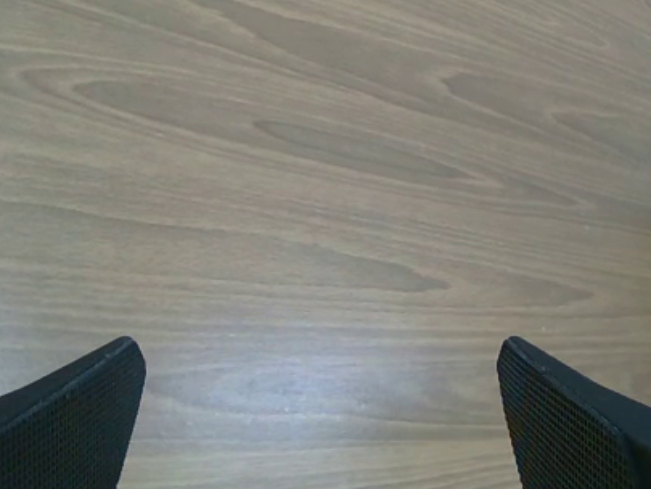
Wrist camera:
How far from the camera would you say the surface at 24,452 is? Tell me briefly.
The depth of the surface at 24,452 is 3.8 in.
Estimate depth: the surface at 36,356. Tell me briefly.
The scene depth at the surface at 36,356 is 10.6 in.
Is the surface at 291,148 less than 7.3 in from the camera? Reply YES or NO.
NO.
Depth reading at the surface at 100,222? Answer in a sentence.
Along the camera's viewing axis, the surface at 100,222 is 11.9 in out.
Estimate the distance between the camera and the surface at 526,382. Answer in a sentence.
The camera is separated from the surface at 526,382 by 5.0 in.
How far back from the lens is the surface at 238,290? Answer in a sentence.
The distance between the camera and the surface at 238,290 comes out to 12.7 in.
